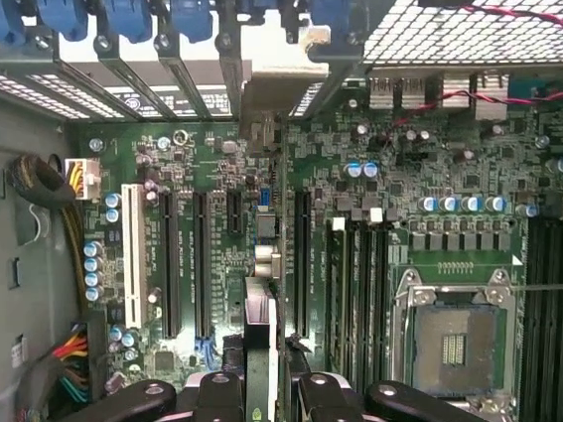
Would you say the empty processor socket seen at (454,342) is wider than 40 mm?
yes
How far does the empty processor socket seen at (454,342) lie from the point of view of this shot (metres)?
Around 0.245 m.
